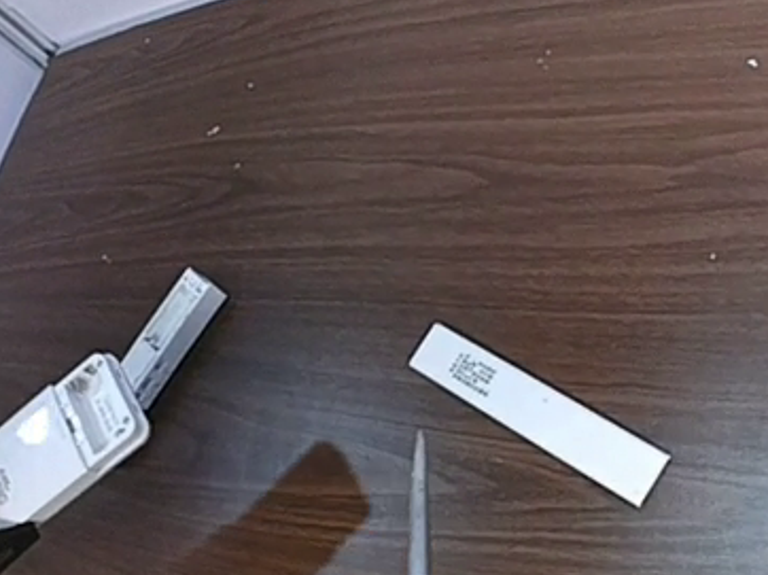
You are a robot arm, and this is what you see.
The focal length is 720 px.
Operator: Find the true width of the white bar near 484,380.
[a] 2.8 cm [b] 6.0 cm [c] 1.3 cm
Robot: a
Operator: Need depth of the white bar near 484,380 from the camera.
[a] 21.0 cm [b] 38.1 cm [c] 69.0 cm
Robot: b
